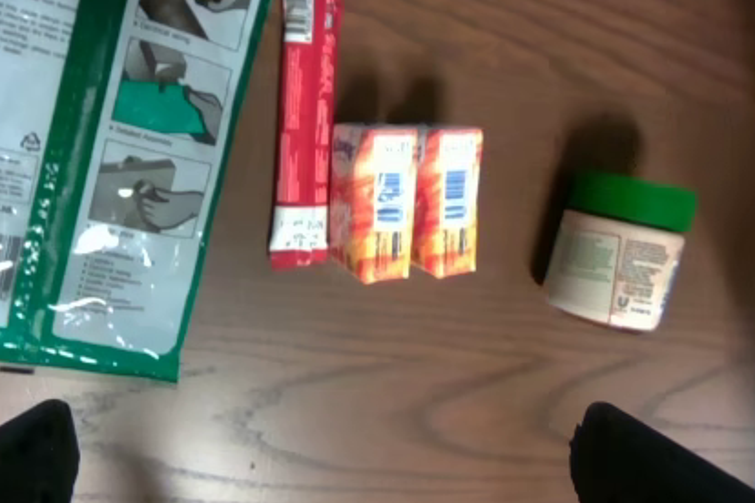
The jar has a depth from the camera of 12.7 inches.
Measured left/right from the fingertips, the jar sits 6.6 inches to the right.
